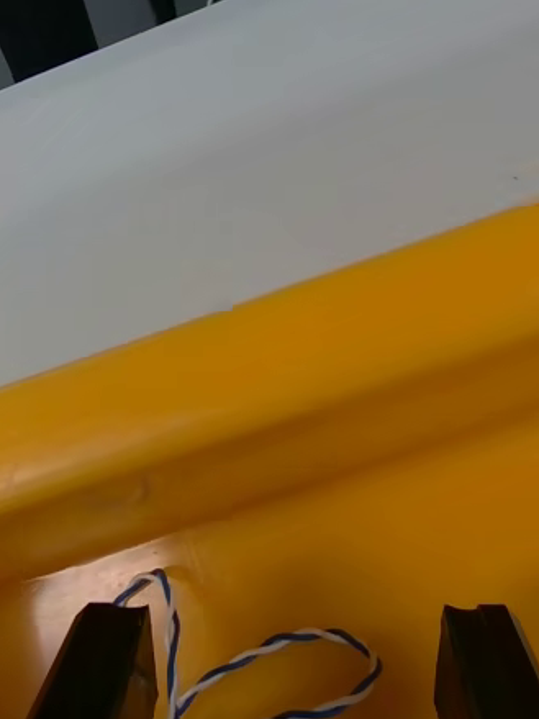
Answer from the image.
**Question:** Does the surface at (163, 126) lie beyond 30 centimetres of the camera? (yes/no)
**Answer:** no

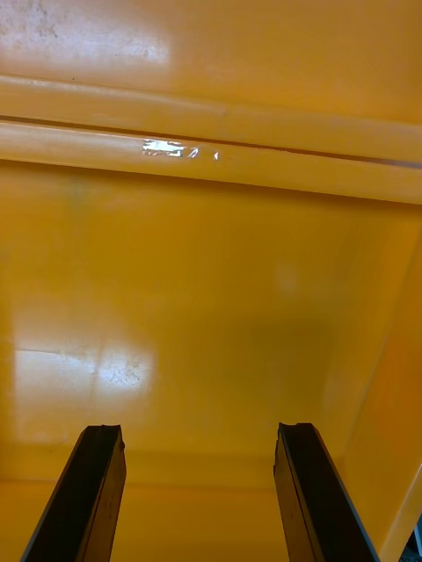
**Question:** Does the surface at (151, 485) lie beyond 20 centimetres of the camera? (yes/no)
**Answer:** yes

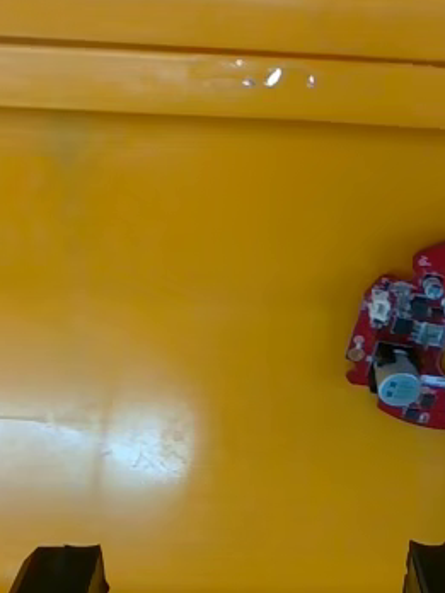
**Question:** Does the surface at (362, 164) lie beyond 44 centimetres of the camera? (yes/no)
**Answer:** no

